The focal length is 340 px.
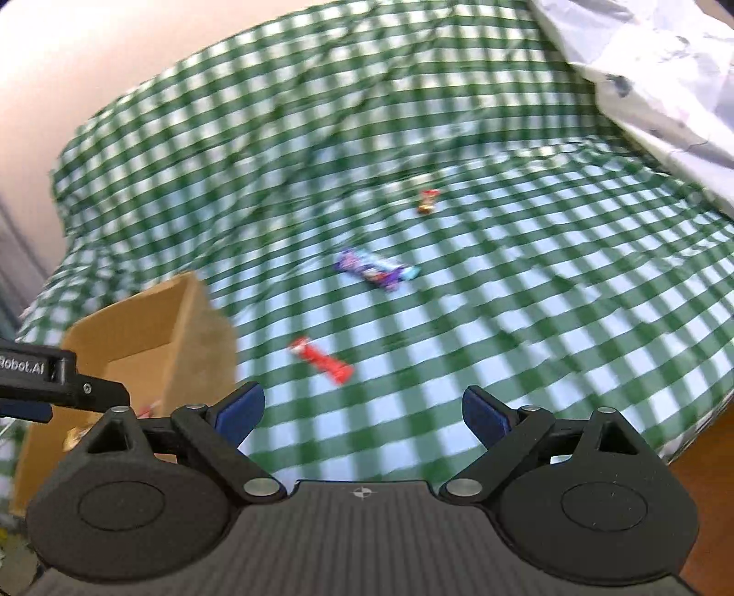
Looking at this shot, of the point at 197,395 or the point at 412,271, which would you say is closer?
the point at 197,395

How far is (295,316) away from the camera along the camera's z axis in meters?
0.493

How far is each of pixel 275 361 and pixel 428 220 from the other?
34.1cm

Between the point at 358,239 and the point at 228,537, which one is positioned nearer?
the point at 228,537

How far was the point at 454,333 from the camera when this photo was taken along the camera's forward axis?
15.45 inches

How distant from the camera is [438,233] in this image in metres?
0.537

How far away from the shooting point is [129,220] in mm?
626

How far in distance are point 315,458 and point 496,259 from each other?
0.352 metres

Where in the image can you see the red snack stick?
[321,360]

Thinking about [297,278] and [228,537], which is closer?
[228,537]

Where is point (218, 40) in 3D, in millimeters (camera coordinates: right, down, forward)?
(-336, -618, 561)

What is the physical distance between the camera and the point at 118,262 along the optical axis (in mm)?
640

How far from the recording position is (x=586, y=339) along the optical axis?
32.6cm

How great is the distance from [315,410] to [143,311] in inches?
11.90

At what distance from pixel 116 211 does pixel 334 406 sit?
670 mm

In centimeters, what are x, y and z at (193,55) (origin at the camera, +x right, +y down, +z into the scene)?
(-36.0, -53.1, 51.2)

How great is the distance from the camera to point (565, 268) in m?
0.411

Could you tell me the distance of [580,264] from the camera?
16.07 inches
